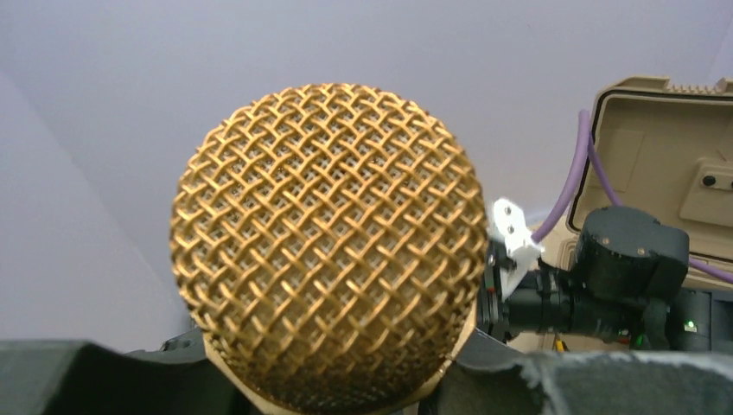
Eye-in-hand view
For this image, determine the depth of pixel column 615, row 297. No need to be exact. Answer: Approximately 28cm.
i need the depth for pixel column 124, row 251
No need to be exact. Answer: Estimated at 66cm.
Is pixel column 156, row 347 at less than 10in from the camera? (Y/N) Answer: N
